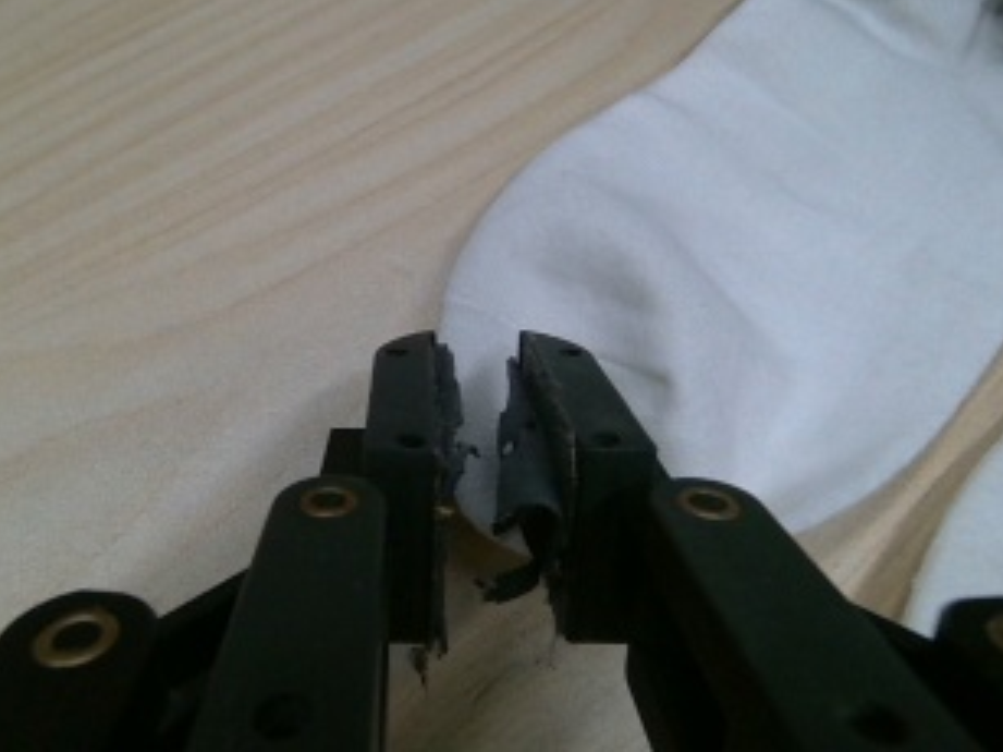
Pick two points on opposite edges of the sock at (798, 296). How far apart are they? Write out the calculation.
Actual size ≈ 8.7 cm
Edge pixels: (637, 91), (918, 448)
Apparent size = sqrt((918 - 637)^2 + (448 - 91)^2) = 454 px
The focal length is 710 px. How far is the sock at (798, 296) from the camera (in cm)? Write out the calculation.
Depth = focal length * actual size / apparent size = 710 * 8.7 / 454 = 13.6 cm
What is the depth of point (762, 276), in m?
0.123
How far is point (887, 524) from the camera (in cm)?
11.3
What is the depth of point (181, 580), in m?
0.103
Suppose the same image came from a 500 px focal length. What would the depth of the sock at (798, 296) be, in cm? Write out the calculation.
Depth = focal length * actual size / apparent size = 500 * 8.7 / 454 = 9.6 cm
